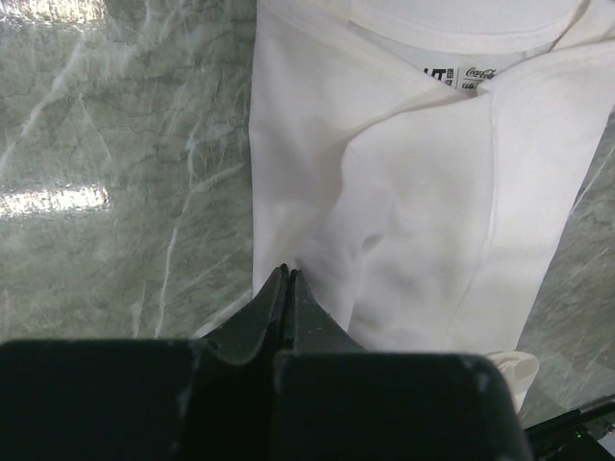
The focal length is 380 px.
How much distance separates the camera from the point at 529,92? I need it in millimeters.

228 mm

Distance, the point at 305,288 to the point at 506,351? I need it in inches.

11.8 in

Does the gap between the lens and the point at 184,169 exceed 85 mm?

yes

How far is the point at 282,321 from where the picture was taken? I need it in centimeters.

9.3 cm

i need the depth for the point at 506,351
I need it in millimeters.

340 mm

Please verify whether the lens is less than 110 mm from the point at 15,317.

no

